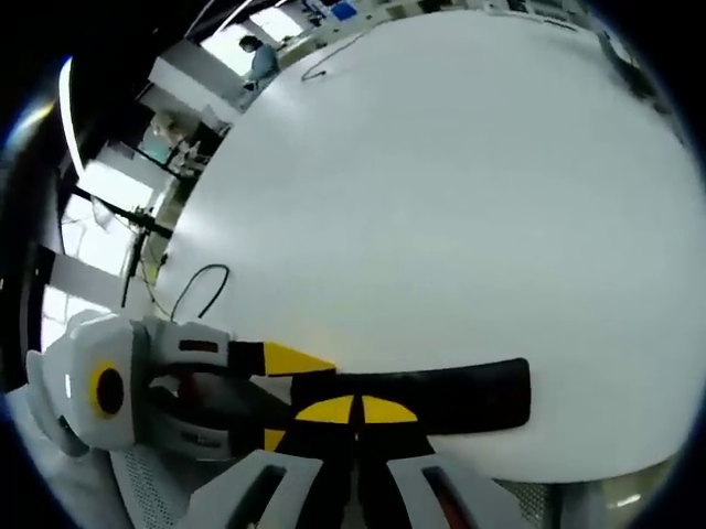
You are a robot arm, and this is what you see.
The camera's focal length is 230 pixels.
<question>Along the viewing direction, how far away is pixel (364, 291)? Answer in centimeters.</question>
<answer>~16.7cm.</answer>
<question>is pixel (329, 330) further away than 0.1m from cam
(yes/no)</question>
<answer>Yes.</answer>
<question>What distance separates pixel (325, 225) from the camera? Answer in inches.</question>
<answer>~8.1in.</answer>
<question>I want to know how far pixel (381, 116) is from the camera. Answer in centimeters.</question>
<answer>~22.4cm.</answer>
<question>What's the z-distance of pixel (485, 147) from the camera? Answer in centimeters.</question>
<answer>~14.8cm.</answer>
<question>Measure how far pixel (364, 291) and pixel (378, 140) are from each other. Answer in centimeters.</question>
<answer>~16.3cm.</answer>
